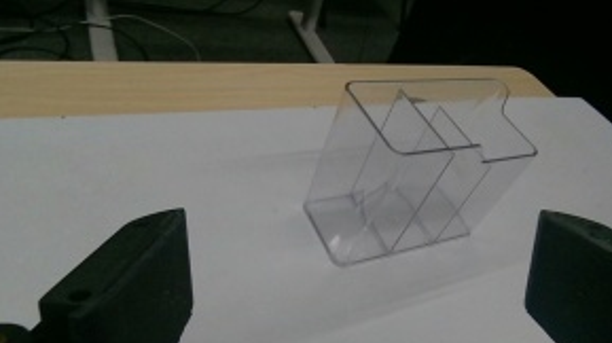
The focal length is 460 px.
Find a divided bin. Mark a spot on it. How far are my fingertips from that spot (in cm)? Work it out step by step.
Where the fingertips would meet: at (369, 263), depth ≈ 11.4 cm
Divided bin: at (424, 153), depth ≈ 23.7 cm
Ahead = object depth - fingertip depth = 23.7 - 11.4 = 12.3 cm
Right of the fingertips ≈ 3.9 cm
Down from the fingertips ≈ -4.9 cm
Total distance = sqrt(ahead^2 + right^2 + down^2) = sqrt(12.3^2 + 3.9^2 + (-4.9)^2) = 13.8 cm
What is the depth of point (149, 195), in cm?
29.9
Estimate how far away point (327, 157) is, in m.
0.292
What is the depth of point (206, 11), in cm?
172.1
